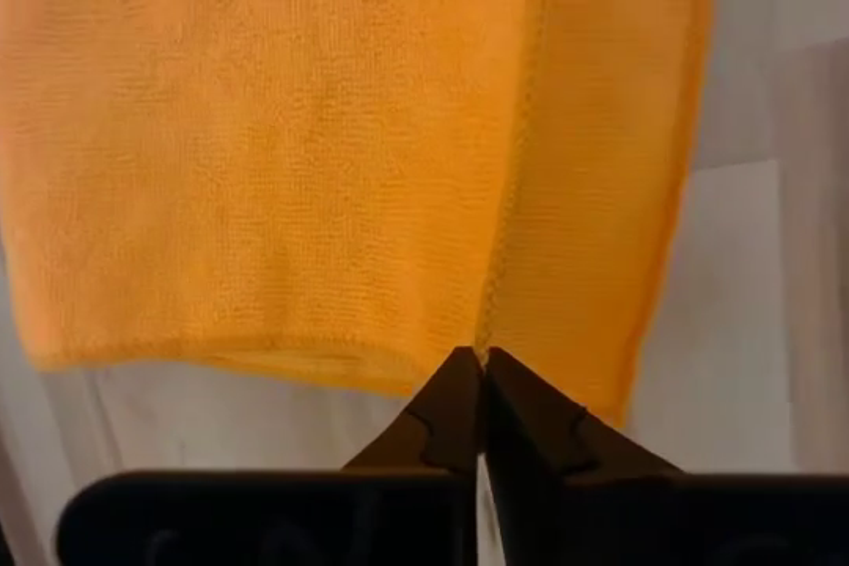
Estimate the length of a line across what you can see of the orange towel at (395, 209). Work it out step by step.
Real size ≈ 19.6 cm
Edge pixels: (0, 209), (675, 209)
Size in pixels = 675 - 0 = 675 px
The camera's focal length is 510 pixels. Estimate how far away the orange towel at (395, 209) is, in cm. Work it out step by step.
Depth = focal length × real size / size in pixels = 510 × 19.6 / 675 = 14.8 cm
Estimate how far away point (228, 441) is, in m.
0.176
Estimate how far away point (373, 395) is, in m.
0.163
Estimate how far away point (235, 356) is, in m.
0.157
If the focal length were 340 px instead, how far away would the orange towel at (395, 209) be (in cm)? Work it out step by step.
Depth = focal length × real size / size in pixels = 340 × 19.6 / 675 = 9.9 cm
